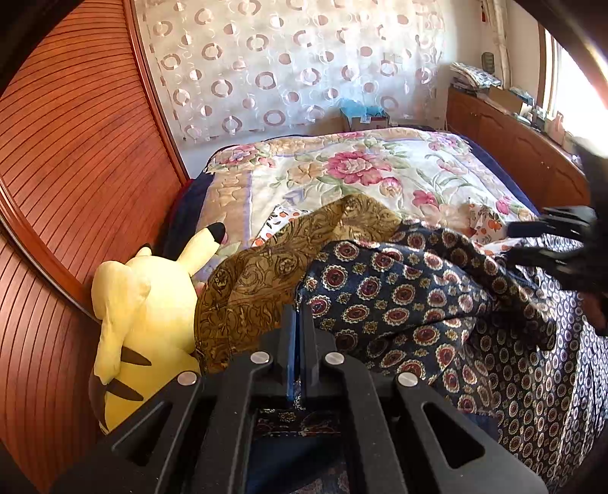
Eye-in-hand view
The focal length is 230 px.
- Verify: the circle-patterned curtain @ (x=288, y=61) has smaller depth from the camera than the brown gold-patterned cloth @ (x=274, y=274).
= No.
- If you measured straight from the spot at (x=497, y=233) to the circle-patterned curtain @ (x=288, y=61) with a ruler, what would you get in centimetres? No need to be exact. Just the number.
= 159
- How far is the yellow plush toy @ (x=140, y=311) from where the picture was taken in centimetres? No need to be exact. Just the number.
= 30
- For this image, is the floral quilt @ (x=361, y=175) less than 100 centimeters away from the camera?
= Yes.
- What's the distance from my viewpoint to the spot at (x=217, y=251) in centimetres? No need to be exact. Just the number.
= 53
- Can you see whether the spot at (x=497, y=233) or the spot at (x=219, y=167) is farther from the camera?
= spot at (x=219, y=167)
